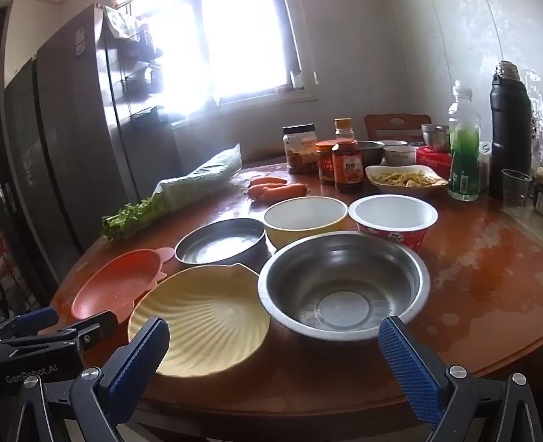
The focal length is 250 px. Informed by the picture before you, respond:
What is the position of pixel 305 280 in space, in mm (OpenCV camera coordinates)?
(34, 59, 247)

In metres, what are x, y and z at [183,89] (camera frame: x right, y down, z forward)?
(-0.576, -0.879, 1.437)

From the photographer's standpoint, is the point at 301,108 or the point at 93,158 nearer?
the point at 93,158

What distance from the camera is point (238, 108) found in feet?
4.692

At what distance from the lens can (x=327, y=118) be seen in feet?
4.708

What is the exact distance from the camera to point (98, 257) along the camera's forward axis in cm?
43.2

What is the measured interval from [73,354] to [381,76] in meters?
1.754

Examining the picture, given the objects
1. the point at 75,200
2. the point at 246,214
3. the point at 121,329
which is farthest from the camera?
the point at 75,200

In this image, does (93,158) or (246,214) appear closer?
(246,214)

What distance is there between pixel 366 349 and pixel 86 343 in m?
0.207

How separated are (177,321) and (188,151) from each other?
147.7 centimetres

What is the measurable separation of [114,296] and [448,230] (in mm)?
488

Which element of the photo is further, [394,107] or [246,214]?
[394,107]

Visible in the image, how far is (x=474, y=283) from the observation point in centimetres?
20.1

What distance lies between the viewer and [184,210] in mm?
586

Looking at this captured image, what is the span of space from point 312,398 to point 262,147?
1504mm

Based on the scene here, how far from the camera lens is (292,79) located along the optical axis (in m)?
1.403

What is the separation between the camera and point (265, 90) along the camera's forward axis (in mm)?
1451

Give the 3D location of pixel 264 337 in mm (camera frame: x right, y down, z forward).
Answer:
(-5, 84, 170)

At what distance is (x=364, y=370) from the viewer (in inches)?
6.11

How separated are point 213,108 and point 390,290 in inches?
60.99

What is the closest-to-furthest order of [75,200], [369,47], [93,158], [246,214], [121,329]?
1. [121,329]
2. [246,214]
3. [93,158]
4. [75,200]
5. [369,47]

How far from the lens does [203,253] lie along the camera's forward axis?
36.4 cm
